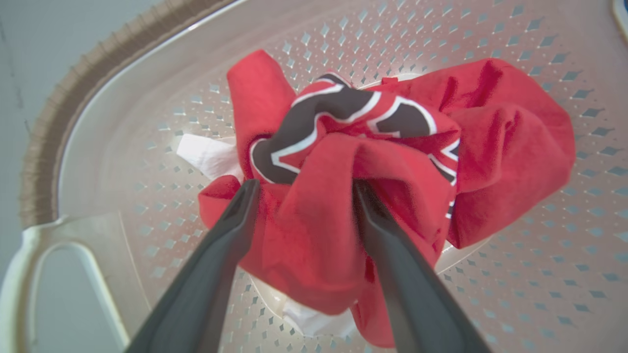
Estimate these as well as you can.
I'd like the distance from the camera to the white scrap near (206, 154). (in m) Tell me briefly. That's 0.183 m.
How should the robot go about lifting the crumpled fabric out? Pinch a thick fold firmly and lift it slowly straight up, so that it doesn't slip or drag other things along.
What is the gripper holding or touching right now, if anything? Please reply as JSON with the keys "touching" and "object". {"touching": true, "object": "red cloth"}
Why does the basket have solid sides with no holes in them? Its sides aren't solid; they're covered in a pattern of small diamond-shaped holes.
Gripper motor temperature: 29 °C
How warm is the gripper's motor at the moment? The gripper motor is at 29 °C.
